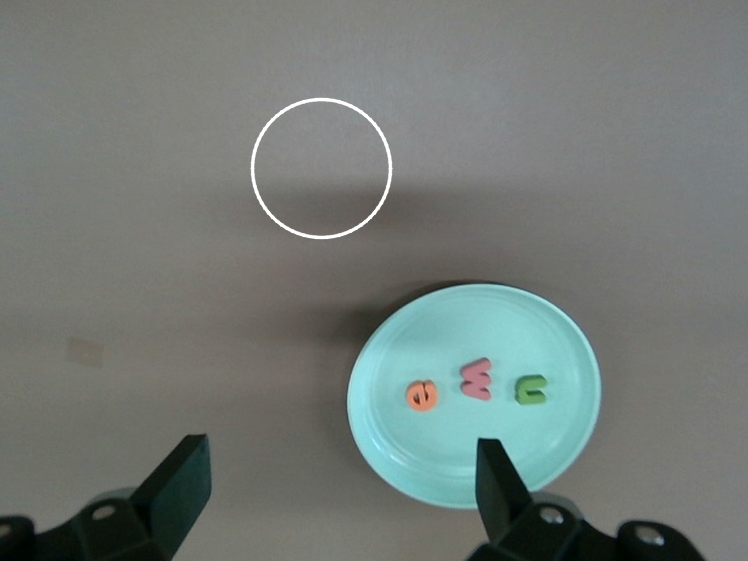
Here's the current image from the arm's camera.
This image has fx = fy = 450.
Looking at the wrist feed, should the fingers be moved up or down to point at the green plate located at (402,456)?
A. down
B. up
A. down
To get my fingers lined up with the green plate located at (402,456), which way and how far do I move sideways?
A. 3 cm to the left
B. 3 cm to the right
B. 3 cm to the right
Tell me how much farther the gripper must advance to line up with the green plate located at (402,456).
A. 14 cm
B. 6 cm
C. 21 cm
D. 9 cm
C. 21 cm
